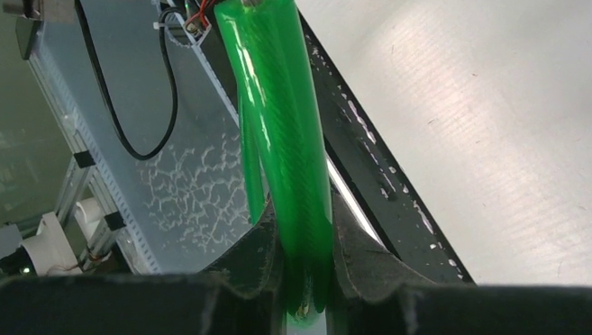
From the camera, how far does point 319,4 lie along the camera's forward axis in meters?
0.297

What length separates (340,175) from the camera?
329 mm

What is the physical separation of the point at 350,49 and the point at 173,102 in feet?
0.784

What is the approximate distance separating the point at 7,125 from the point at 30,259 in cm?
94.0

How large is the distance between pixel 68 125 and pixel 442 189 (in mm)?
695

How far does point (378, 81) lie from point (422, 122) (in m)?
0.044

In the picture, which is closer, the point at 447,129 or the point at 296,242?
the point at 296,242

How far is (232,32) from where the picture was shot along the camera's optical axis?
5.9cm

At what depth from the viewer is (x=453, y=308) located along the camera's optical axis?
0.032 metres

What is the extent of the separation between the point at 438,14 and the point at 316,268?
0.212m

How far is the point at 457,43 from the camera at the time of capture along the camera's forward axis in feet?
0.777

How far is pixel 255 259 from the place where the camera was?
0.085 m

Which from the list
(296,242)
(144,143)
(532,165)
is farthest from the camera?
(144,143)

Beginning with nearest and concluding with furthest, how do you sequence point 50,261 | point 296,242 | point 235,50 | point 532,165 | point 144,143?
point 235,50 < point 296,242 < point 532,165 < point 144,143 < point 50,261

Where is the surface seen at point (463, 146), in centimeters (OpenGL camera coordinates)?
(11.2, 1.4, -25.3)

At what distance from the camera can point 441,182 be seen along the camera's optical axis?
0.270m

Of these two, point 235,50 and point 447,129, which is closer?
point 235,50

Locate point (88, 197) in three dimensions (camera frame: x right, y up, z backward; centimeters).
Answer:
(-39.5, -5.7, -76.0)

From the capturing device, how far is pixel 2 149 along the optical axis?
5.059 feet

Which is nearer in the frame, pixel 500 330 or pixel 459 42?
pixel 500 330

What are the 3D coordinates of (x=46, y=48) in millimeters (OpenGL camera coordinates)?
(-438, 211, -692)

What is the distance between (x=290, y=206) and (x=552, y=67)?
20.4 centimetres

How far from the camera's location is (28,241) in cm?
81.8
